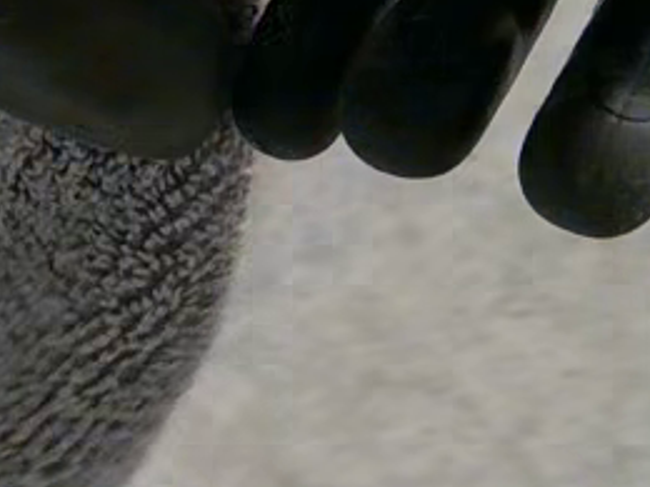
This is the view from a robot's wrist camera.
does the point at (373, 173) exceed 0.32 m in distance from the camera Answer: Yes
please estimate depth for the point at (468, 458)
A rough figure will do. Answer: 0.70 m
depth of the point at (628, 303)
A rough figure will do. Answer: 0.68 m
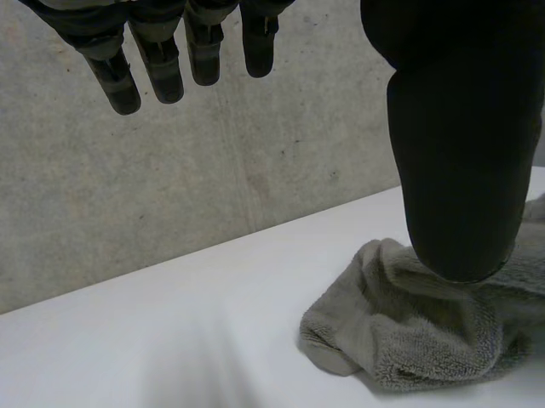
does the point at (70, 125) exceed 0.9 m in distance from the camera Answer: No
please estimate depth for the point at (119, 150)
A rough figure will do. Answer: 0.60 m
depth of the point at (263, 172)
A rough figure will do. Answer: 0.71 m
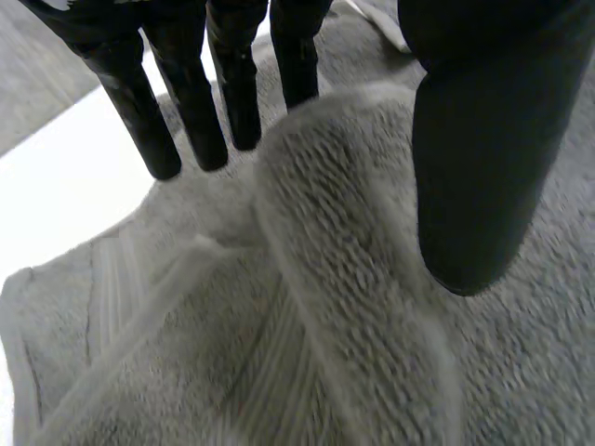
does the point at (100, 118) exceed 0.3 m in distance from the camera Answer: Yes
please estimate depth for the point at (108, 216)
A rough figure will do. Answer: 0.34 m
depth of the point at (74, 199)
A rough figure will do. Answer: 0.37 m
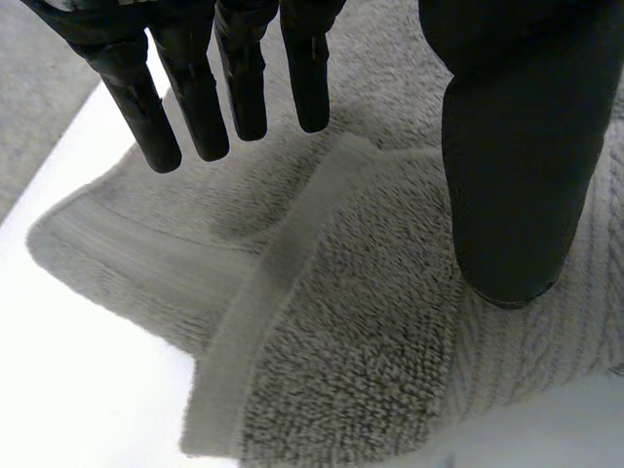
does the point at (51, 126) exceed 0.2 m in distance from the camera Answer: Yes
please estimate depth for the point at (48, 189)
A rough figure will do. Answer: 0.46 m
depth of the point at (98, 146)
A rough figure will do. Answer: 0.43 m
